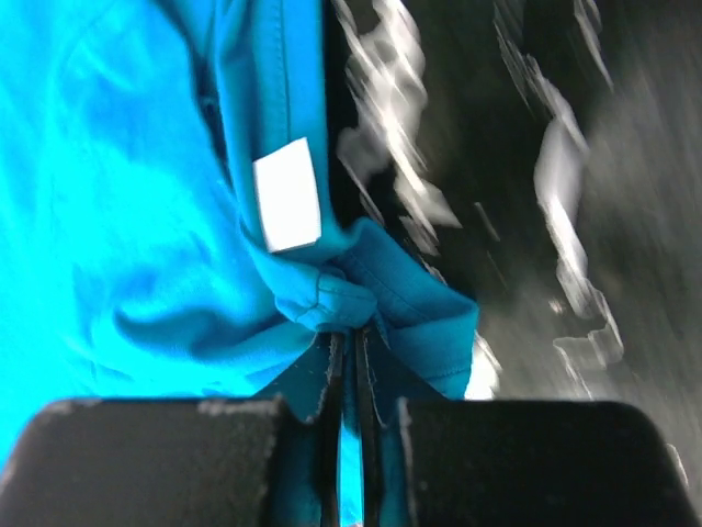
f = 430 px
Would shoving the teal cloth @ (145,290) leftward bring it closer to the middle of the picture?
A: yes
B: no
B
Is the pixel column number of the teal cloth @ (145,290) higher than that of the image's centre column?
A: yes
B: no
B
